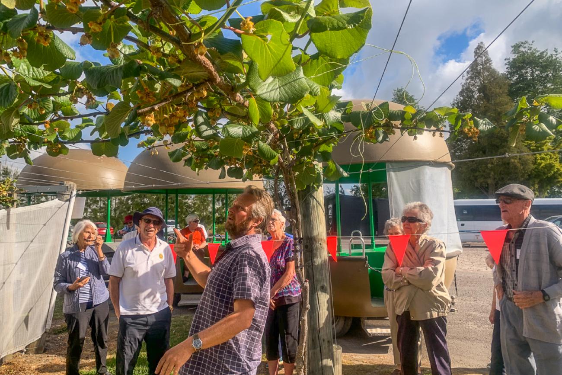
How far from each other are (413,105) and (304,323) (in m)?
1.70

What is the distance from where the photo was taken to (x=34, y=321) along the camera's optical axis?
5141mm

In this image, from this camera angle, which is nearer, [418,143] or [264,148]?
[264,148]

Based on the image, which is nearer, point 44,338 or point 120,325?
point 120,325

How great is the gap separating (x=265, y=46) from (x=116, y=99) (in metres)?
1.38

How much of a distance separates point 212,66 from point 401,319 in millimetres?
3142

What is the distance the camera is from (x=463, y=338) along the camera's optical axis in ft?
20.2

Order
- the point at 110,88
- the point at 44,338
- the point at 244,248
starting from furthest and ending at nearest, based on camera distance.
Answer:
1. the point at 44,338
2. the point at 244,248
3. the point at 110,88

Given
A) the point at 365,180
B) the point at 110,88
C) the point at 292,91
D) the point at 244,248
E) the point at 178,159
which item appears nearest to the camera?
the point at 292,91

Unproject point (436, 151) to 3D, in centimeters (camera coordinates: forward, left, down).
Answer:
(629, -242, -56)

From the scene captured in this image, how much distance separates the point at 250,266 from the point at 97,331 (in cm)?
323

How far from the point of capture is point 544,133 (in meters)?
2.15

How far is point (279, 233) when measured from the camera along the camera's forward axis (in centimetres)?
429

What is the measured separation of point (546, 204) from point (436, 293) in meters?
22.4

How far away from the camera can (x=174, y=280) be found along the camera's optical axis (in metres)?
7.69

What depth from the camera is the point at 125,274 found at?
3.53 meters

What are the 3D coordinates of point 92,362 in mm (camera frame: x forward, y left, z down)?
(5082, 2370, 2199)

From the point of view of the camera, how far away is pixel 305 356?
2977mm

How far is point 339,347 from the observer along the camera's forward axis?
3494 millimetres

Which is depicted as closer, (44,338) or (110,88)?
(110,88)

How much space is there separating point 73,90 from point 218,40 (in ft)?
3.43

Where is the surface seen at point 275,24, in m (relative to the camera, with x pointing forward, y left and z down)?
(1.02, 0.01, -0.41)

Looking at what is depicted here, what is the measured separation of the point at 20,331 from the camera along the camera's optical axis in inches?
193
